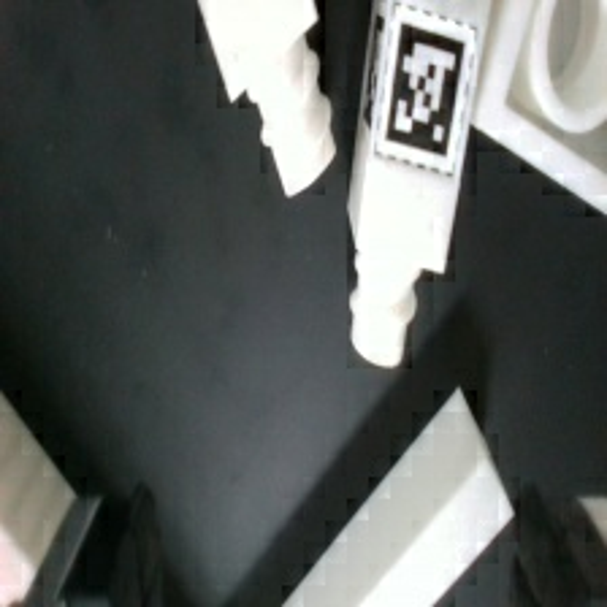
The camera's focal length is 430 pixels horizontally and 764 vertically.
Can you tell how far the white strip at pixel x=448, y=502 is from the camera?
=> around 7in
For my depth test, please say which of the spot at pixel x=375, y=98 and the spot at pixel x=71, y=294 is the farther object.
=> the spot at pixel x=71, y=294
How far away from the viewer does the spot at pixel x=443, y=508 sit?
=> around 7in
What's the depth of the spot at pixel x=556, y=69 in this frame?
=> around 6in
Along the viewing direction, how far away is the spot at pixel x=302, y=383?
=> around 7in
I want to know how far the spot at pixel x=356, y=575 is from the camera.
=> around 7in
